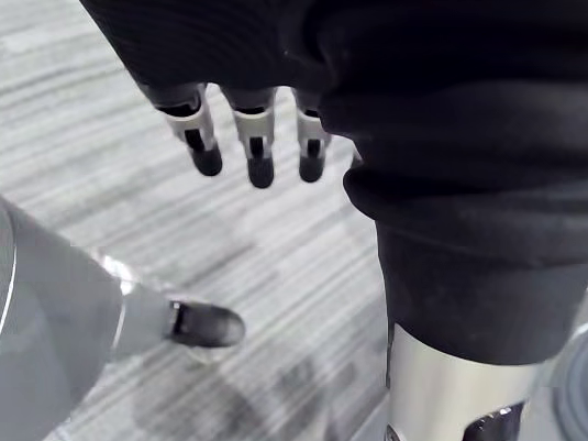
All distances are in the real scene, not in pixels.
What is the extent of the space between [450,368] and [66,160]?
69.7cm

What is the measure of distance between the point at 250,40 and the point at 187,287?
0.555m

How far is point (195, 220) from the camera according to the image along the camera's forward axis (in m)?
0.620

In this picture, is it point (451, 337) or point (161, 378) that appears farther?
point (161, 378)

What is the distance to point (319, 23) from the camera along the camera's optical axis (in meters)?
0.055

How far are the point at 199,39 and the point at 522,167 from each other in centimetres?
6.9

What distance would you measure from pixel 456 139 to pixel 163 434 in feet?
1.997

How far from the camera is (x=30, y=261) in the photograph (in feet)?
0.425

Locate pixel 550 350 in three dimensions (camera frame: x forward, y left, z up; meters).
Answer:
(0.064, -0.050, -0.025)

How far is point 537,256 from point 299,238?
2.043ft

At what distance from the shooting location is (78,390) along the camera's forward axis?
0.527 feet

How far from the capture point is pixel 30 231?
0.137 metres

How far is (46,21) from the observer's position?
682 mm

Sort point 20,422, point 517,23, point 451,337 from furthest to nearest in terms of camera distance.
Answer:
point 20,422
point 451,337
point 517,23

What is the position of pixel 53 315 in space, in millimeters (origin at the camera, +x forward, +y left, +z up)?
(139, 102, -40)

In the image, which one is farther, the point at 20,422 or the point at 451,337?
the point at 20,422

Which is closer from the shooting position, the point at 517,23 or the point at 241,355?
the point at 517,23

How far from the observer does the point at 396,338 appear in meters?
0.077

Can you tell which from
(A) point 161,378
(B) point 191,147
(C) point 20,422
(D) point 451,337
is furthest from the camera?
(A) point 161,378

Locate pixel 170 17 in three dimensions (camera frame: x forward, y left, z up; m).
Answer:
(0.071, 0.025, 0.041)

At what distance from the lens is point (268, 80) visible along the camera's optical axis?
9.0 centimetres

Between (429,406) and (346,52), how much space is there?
76mm

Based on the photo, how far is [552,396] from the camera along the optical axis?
364 millimetres
